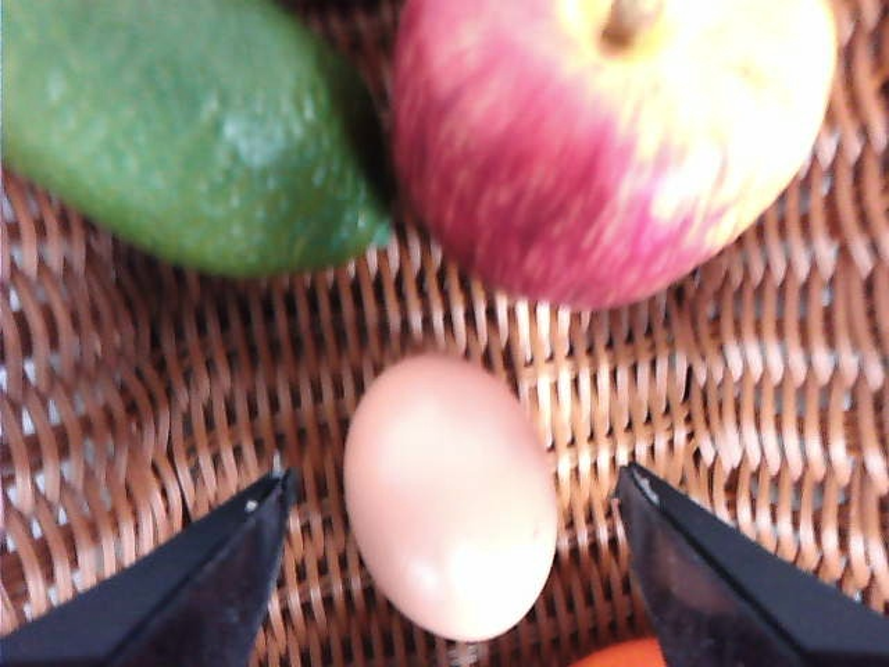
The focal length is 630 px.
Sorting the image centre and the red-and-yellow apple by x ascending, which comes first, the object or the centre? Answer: the centre
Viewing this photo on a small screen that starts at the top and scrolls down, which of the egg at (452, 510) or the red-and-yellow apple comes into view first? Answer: the red-and-yellow apple
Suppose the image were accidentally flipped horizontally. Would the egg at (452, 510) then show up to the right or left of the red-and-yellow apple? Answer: right
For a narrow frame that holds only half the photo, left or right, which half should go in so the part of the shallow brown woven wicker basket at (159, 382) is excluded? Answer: right
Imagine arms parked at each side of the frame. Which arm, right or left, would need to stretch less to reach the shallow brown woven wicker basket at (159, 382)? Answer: left
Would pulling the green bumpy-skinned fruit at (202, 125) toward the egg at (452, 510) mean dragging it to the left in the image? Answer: no
